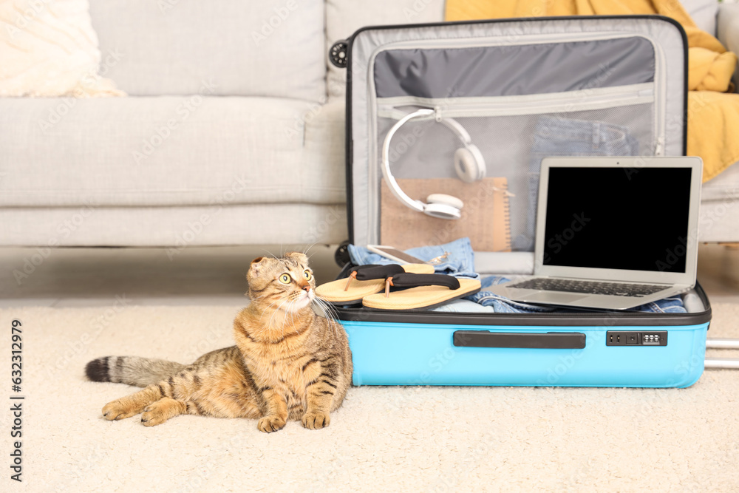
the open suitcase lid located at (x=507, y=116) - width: 0.70 metres.
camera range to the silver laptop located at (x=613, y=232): 1.56 metres.
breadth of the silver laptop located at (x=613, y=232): 0.30 metres.
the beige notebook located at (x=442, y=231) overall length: 0.27 metres.
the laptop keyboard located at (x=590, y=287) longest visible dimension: 0.28 metres.
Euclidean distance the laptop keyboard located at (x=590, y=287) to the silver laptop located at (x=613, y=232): 0.13 metres.
